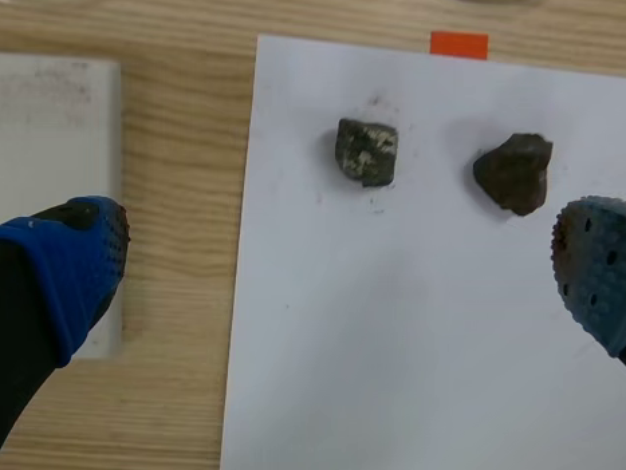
<question>What is the depth value of the spot at (489, 461)? Give it in centimeters. No need to be exact. Tell me briefly.</question>
<answer>Maybe 22 centimetres.</answer>
<question>Give a pixel on a dark rock, and its distance along the optical axis in centimeters.</question>
<answer>(514, 172), 17 centimetres</answer>
<question>At which pixel can you see the paper, and how far away, in centimeters?</question>
<answer>(426, 401), 21 centimetres</answer>
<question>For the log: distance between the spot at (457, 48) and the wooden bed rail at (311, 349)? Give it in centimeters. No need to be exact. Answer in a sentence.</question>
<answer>I can't find the wooden bed rail in this picture.</answer>
